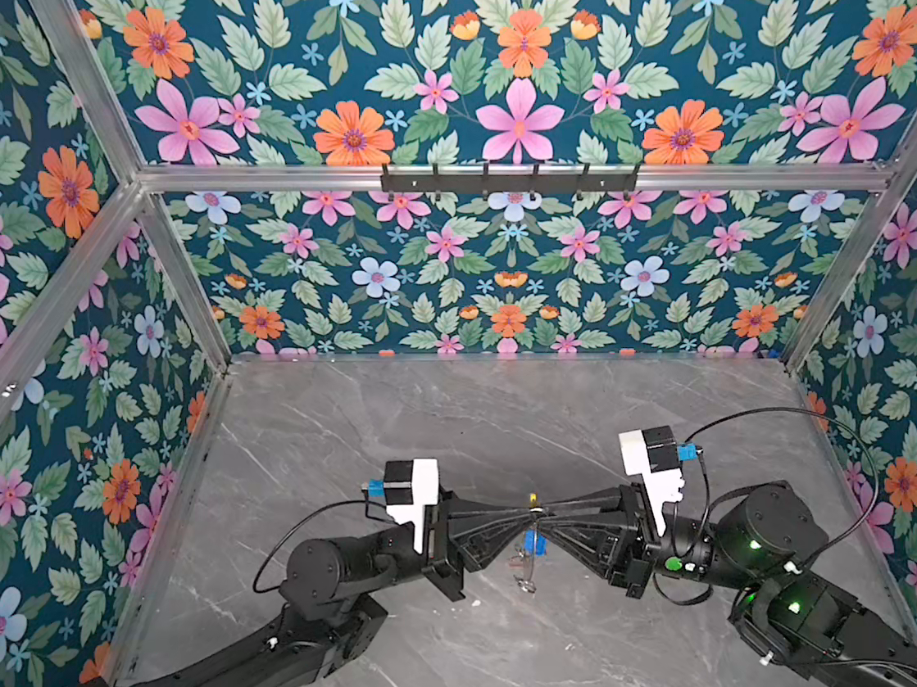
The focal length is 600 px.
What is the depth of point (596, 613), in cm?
89.9
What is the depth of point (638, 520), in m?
0.548
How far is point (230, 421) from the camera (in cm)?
113.1
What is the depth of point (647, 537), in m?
0.528
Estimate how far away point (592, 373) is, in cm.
121.1
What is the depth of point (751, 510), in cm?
48.8
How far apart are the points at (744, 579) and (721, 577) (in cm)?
2.7
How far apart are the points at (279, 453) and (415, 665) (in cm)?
46.0
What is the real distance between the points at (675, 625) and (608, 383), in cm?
48.8
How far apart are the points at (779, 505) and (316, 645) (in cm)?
42.8
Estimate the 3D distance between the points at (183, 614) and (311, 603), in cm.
49.5
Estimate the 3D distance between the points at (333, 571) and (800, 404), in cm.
106.3
